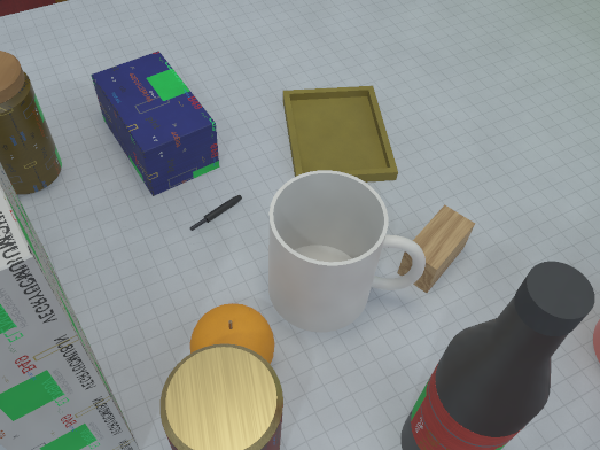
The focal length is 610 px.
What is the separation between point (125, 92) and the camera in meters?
0.582

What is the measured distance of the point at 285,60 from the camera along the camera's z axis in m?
0.720

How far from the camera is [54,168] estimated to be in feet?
1.905

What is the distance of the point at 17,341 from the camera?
26.9 centimetres

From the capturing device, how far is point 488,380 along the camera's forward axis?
32.3 centimetres

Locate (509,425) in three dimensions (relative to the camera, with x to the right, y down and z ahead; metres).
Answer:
(0.114, 0.109, 0.336)

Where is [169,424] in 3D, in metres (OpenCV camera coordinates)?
(-0.076, 0.115, 0.353)

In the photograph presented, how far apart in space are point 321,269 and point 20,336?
0.714 feet

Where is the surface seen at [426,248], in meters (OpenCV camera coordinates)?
(0.107, 0.020, 0.521)

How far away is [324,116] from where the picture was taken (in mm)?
662

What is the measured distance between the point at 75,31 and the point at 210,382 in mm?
541

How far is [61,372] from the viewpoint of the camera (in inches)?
12.11

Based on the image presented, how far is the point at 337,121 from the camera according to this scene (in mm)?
659

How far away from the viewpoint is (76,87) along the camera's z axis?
2.214 feet
